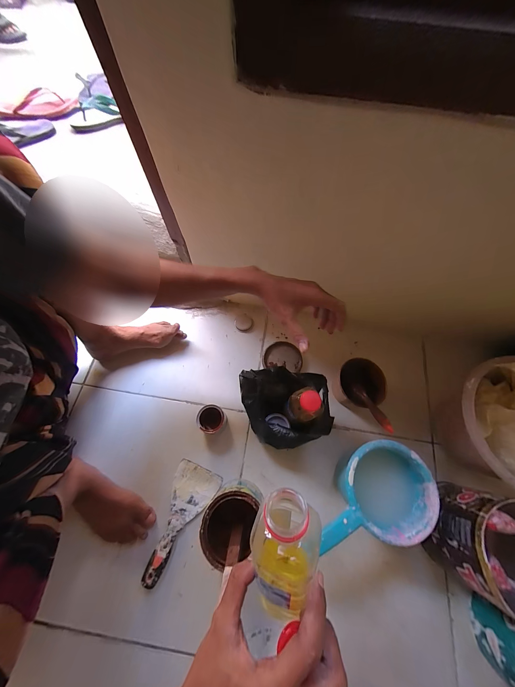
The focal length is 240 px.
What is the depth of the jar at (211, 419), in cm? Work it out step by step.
Edge pixels: (196, 419), (227, 419)
True size across the line of sight ≈ 6.6 cm
Size in the image = 227 - 196 = 31 px
Depth = focal length × true size / size in the image = 240 × 6.6 / 31 = 51.1 cm
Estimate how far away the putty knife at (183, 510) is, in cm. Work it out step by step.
Edge pixels: (203, 467), (143, 588)
True size across the line of sight ≈ 25.8 cm
Size in the image = √((203 - 143)² + (588 - 467)²) = 135 px
Depth = focal length × true size / size in the image = 240 × 25.8 / 135 = 45.9 cm
